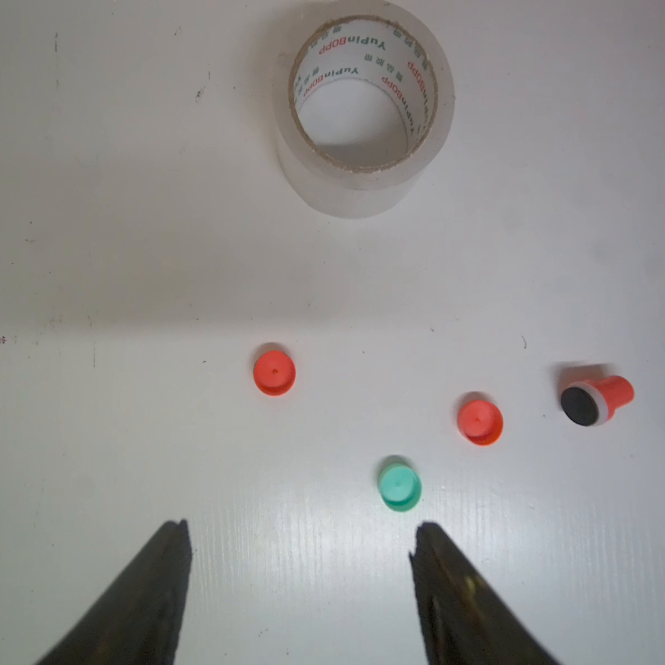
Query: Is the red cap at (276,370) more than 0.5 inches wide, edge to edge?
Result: yes
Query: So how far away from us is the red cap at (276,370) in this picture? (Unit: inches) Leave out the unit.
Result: 9.2
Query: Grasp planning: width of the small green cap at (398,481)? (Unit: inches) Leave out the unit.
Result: 1.0
